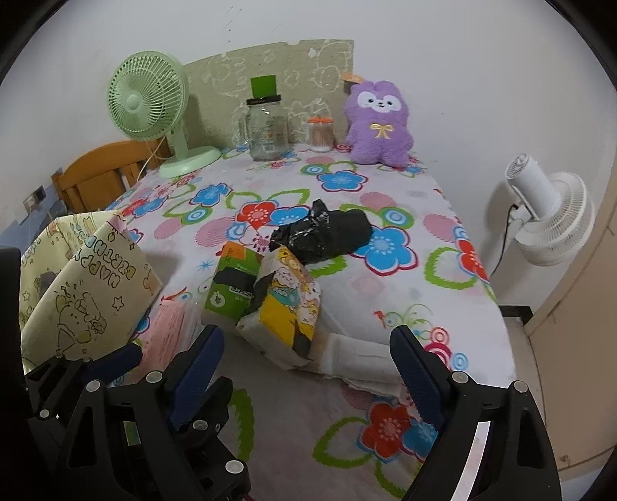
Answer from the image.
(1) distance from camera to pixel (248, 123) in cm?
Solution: 41.5 centimeters
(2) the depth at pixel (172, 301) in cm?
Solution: 20.0 centimeters
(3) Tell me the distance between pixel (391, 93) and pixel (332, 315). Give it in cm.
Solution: 48.7 centimeters
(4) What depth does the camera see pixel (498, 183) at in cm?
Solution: 50.6 centimeters
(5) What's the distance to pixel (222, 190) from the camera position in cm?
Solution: 37.9 centimeters
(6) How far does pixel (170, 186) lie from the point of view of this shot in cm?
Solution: 42.9 centimeters
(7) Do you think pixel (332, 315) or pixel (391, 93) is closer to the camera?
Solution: Pixel (332, 315)
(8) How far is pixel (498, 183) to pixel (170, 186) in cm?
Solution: 86.7 centimeters
